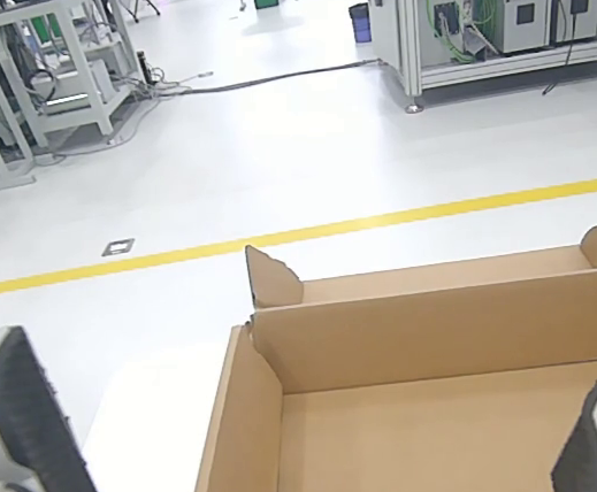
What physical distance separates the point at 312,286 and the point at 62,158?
331.2 cm

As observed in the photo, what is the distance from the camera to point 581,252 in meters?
0.57

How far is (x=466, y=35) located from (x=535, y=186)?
1.27 metres

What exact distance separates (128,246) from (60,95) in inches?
72.47

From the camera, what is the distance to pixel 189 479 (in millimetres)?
348

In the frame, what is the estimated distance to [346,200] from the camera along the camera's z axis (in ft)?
7.66

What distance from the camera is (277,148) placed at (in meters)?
2.94

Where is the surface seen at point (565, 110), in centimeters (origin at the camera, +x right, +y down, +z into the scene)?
(124.8, -62.8, 268.7)

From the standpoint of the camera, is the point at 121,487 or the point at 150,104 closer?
the point at 121,487

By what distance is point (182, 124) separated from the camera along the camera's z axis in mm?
3590

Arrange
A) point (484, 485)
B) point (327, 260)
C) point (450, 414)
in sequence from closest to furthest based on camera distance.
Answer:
point (484, 485)
point (450, 414)
point (327, 260)

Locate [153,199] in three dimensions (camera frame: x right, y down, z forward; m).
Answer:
(-0.697, -0.219, 2.741)

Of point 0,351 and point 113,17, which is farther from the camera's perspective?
point 113,17

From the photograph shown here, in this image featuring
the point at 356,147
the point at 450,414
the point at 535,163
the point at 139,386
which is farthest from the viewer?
the point at 356,147

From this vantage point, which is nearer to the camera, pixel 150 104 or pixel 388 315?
pixel 388 315

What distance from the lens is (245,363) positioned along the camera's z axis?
1.145ft

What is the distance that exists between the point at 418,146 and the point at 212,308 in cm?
131.6

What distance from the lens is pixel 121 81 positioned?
13.482 ft

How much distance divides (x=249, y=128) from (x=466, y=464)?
10.135 feet

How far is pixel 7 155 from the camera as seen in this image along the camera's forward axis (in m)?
3.70

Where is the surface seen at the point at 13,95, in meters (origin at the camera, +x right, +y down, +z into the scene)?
(-1.816, -0.948, 3.703)

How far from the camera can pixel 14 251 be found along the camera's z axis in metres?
2.56

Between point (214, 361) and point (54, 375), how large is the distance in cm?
148.2
